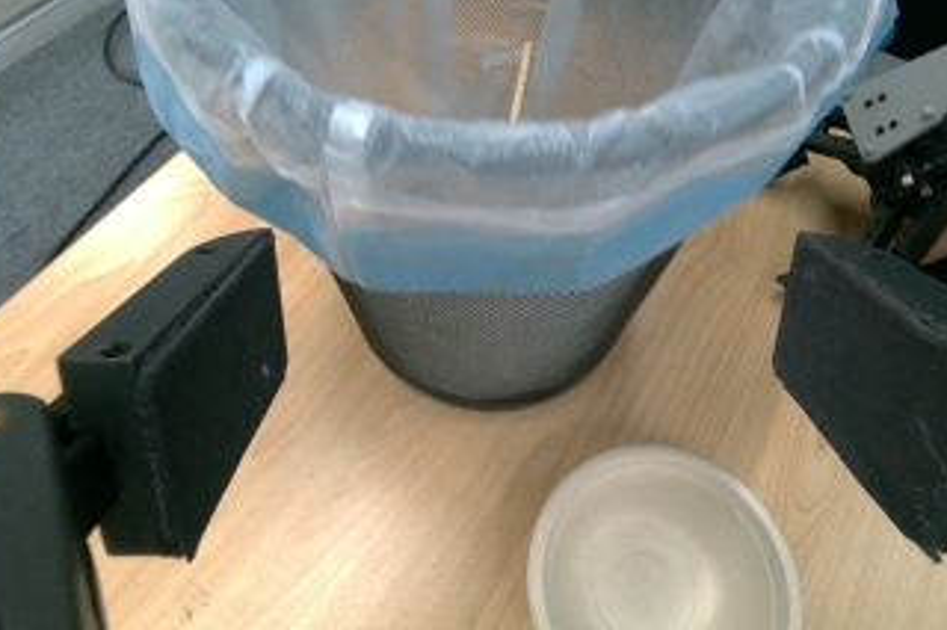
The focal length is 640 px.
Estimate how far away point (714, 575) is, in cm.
34.9
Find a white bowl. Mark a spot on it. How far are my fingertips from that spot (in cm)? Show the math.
Where the fingertips would meet: at (548, 286), depth ≈ 11.2 cm
White bowl: at (658, 548), depth ≈ 35.9 cm
Forward = object depth - fingertip depth = 35.9 - 11.2 = 24.7 cm
Right of the fingertips ≈ 8.4 cm
Down from the fingertips ≈ 15.2 cm
Total distance = √(forward² + right² + down²) = √(24.7² + 8.4² + 15.2²) = 30.2 cm
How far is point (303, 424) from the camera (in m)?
0.394
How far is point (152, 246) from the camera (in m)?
0.456
